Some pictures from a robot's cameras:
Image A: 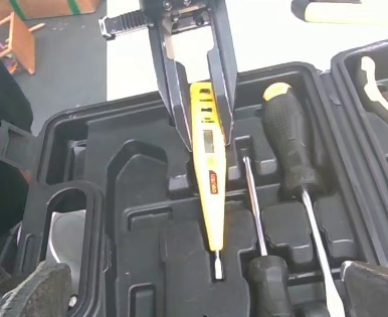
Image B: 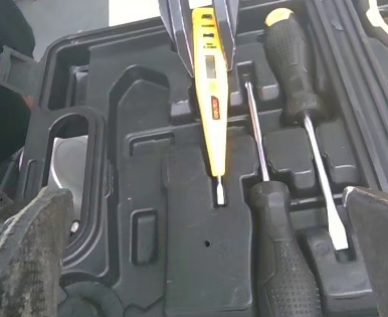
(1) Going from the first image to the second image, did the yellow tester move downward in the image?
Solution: no
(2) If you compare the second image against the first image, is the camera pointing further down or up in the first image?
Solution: up
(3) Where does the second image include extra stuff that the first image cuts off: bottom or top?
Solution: bottom
